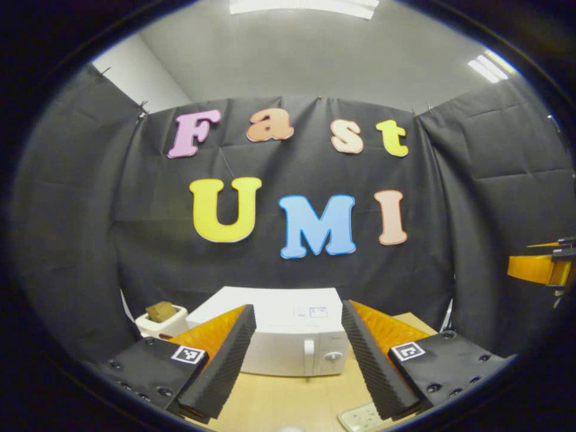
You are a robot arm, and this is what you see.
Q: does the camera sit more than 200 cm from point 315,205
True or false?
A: False.
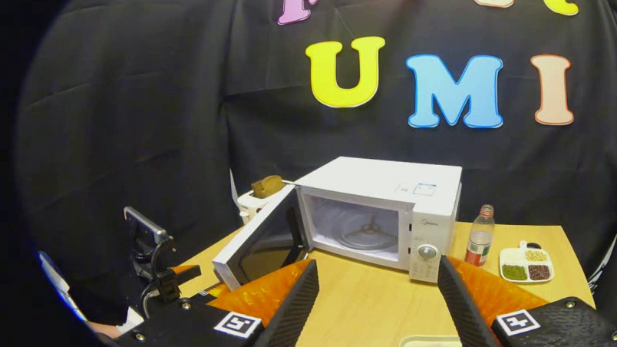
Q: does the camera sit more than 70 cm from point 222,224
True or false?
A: True.
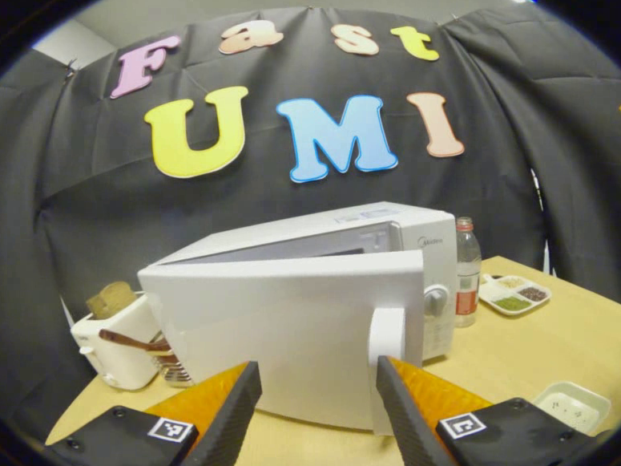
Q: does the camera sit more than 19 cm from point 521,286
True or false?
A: True.
